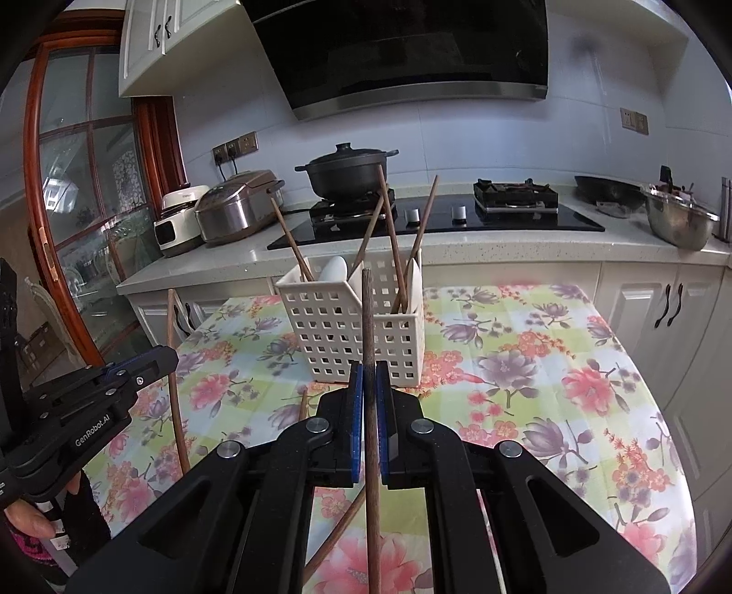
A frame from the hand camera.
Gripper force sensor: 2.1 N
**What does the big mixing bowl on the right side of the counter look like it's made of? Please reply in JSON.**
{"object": "bowl", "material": "metal"}

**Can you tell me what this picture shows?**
A black gripper holds a thin brown stick above a flowery tablecloth in a kitchen, with a white holder of more sticks in front of a counter with cooking equipment.

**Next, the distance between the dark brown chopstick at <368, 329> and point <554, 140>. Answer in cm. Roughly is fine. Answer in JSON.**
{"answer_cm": 113}

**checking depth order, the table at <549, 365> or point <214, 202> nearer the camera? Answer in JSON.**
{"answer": "table at <549, 365>"}

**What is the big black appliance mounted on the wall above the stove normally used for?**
Drawing away cooking smoke and steam

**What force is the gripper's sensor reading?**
2.1 N

